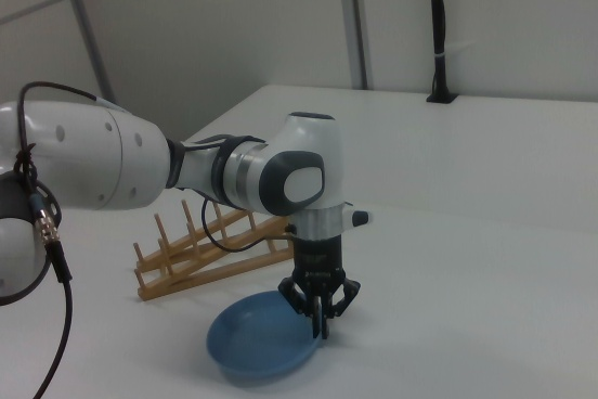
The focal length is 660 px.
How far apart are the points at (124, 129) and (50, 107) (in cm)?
7.1
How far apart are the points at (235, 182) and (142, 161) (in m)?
0.203
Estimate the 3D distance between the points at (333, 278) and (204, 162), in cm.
26.3
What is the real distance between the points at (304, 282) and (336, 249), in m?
0.074
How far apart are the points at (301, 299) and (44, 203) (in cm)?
52.6
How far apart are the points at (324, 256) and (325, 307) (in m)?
0.096
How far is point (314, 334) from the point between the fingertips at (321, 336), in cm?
1.6
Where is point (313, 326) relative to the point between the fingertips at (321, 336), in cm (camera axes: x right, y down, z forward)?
-1.1, -1.8, -1.6
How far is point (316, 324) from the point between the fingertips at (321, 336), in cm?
2.7
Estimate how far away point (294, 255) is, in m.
0.996
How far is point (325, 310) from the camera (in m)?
1.029
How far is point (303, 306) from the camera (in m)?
1.044
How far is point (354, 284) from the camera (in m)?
1.019
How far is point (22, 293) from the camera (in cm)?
56.7
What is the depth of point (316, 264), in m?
0.977
